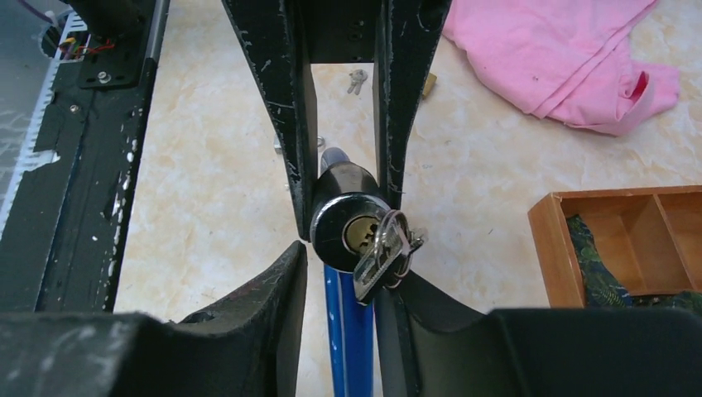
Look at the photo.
What about the wooden tray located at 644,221, within 20cm of the jaw tips? Write 1 for yes and 0 for no. 0
Would you say the key located at 381,269 is left or right of the gripper? Easy: right.
